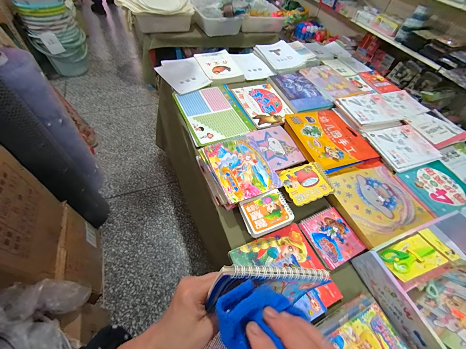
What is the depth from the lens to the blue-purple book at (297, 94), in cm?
104.4
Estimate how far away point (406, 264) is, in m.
0.544
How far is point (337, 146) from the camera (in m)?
0.829
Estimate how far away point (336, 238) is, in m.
0.621
